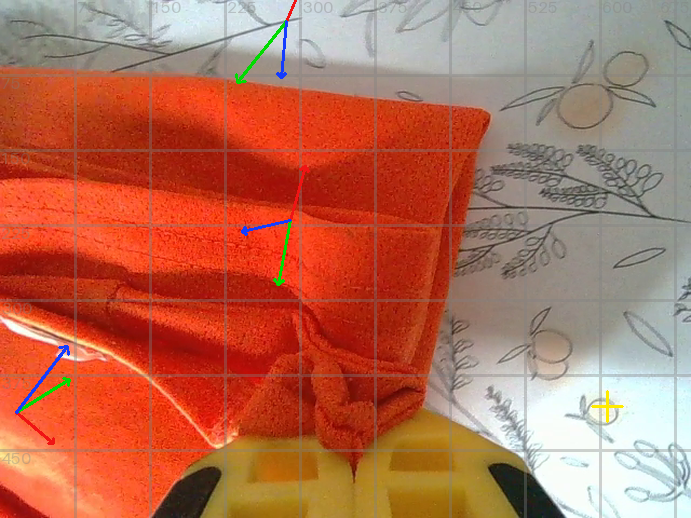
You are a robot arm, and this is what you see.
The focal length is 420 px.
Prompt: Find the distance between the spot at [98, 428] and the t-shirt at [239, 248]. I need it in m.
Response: about 0.06 m

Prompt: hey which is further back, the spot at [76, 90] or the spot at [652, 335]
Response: the spot at [76, 90]

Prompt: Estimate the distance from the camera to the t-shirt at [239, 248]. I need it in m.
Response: about 0.10 m

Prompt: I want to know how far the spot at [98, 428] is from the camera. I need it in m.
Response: about 0.11 m

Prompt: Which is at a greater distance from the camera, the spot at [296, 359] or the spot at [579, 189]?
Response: the spot at [579, 189]

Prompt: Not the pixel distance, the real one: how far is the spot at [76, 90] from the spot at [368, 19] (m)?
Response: about 0.09 m

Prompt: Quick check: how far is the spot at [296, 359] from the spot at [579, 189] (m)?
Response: about 0.08 m

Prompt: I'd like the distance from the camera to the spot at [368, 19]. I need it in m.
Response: about 0.12 m

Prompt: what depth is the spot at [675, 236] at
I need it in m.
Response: about 0.10 m

